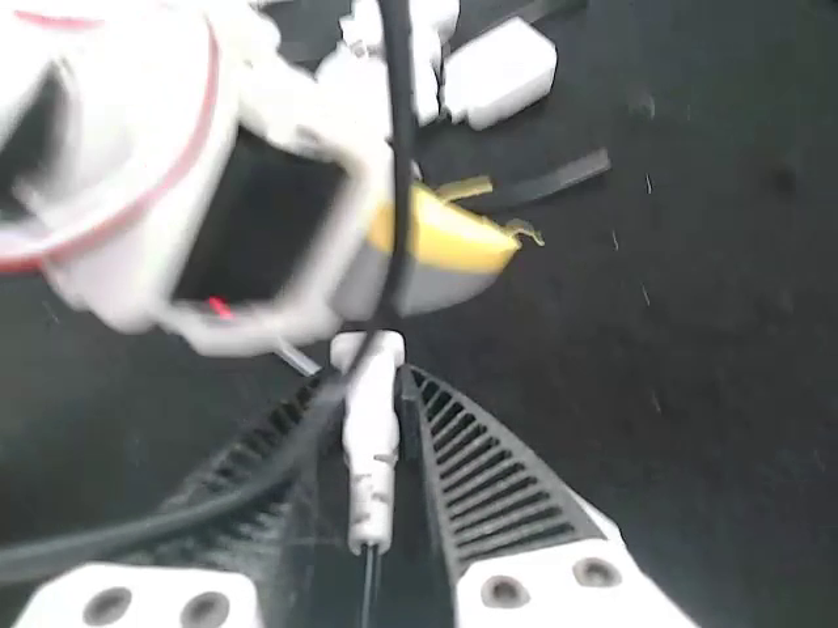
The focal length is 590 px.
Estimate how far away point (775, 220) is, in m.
0.257
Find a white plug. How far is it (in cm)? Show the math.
Position in the image: (502, 71)
Opposite edges: (444, 105), (552, 43)
Apparent size = √((552 - 444)² + (105 - 43)²) = 125 px
Real size ≈ 5.8 cm
Depth = focal length × real size / apparent size = 590 × 5.8 / 125 = 27.4 cm
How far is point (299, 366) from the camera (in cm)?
20.9
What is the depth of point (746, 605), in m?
0.181
